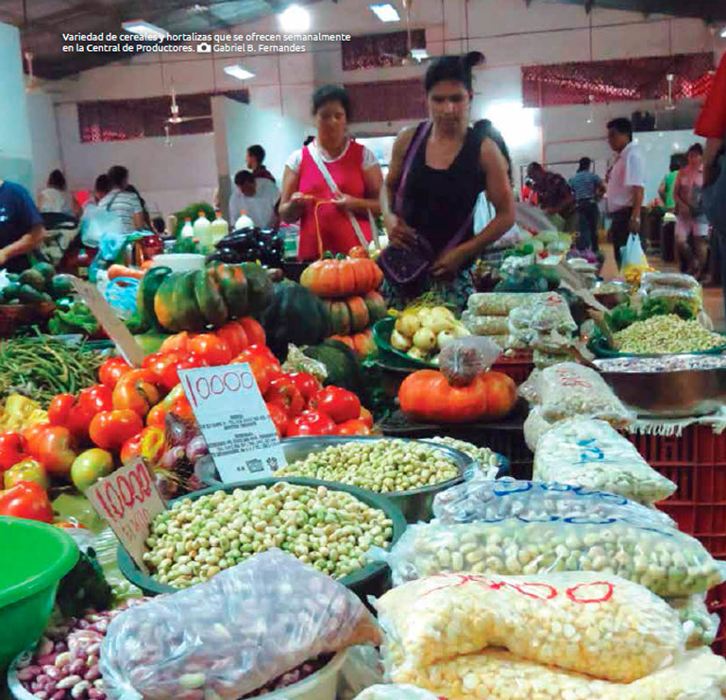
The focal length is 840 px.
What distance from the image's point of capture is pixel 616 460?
1.19 m

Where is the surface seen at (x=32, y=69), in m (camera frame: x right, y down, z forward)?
(-6.06, -5.14, 15.45)

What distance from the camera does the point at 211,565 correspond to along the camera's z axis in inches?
42.6

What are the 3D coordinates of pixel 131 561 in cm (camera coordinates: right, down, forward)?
(-31, 28, 111)

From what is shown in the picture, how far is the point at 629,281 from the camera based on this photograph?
4.80m

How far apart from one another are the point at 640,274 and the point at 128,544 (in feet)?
13.6

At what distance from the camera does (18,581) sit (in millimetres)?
946

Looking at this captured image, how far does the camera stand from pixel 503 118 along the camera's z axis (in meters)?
16.4

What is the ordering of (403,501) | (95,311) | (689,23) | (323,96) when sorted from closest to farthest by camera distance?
1. (403,501)
2. (95,311)
3. (323,96)
4. (689,23)

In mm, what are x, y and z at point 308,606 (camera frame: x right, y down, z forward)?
(-54, 253, 829)

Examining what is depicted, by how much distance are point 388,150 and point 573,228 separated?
5.37 meters

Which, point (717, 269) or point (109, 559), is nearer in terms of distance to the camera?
point (109, 559)

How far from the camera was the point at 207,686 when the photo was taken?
30.0 inches

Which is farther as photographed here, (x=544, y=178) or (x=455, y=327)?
(x=544, y=178)

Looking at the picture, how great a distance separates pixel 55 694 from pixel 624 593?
0.57 metres

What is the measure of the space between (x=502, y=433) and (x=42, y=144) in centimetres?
1681

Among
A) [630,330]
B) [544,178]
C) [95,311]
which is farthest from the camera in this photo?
[544,178]

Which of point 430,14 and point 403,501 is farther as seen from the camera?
point 430,14

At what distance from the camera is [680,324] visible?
2.69 metres

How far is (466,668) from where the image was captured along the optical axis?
816 mm

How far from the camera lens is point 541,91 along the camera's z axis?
54.1ft

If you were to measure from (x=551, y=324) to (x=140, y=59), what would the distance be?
16.8 meters

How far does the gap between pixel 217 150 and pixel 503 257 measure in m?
7.18
